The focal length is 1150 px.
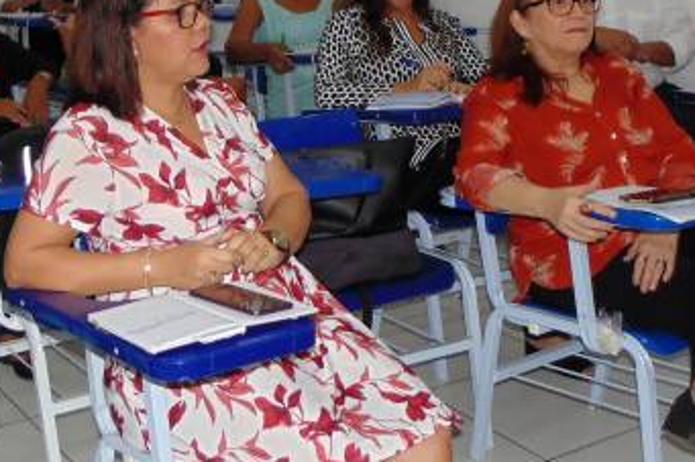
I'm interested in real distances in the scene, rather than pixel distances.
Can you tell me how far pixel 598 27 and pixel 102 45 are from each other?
249 centimetres

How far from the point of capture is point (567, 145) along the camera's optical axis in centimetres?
253

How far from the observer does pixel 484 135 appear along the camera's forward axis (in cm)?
251

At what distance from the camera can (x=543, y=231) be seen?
2.51m

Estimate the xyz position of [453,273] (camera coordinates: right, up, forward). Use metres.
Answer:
(0.24, -0.10, 2.66)

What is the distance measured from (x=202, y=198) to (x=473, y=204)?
0.68 m

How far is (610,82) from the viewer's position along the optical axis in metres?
2.58

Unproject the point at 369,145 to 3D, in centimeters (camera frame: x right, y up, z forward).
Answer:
(5, 19, 256)

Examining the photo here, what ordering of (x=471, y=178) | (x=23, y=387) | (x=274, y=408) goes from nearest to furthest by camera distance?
(x=274, y=408) < (x=471, y=178) < (x=23, y=387)

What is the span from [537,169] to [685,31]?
5.82 ft

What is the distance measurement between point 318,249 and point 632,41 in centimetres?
195

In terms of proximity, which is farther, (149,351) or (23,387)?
(23,387)

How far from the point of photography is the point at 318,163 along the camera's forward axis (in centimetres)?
241

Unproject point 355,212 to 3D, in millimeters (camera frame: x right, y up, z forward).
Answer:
(17, 42, 2580)

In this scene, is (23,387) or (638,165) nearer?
(638,165)

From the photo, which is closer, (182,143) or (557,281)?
(182,143)

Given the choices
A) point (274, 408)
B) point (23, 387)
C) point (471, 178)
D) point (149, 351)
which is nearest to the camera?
point (149, 351)

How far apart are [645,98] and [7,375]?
1901 millimetres

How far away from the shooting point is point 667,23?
160 inches

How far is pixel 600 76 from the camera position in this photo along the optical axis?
2582 mm

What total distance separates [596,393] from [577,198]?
89 cm

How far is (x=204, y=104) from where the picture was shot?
2090mm

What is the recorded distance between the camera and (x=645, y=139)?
2.58 meters
